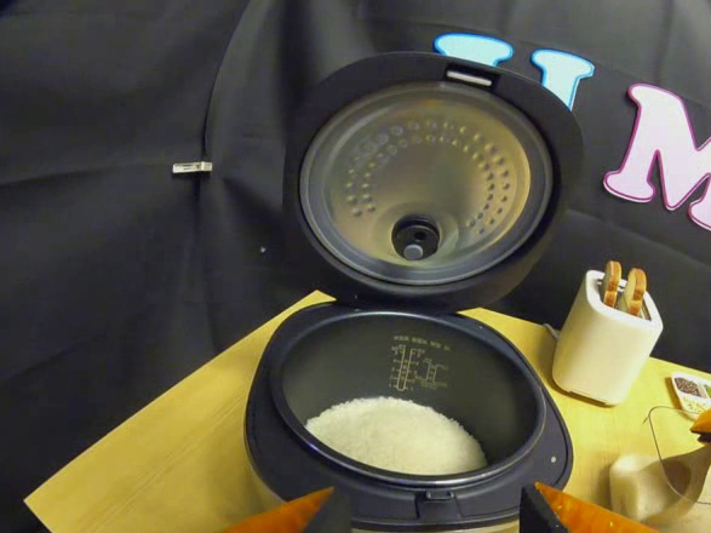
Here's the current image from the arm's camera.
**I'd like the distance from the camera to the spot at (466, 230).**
Roughly 330 mm.

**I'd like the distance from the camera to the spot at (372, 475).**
Roughly 177 mm.

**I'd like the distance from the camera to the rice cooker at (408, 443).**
Roughly 298 mm.

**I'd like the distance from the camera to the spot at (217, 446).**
Roughly 350 mm.

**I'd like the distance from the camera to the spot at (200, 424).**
Roughly 377 mm.

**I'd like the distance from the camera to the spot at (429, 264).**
Roughly 348 mm.

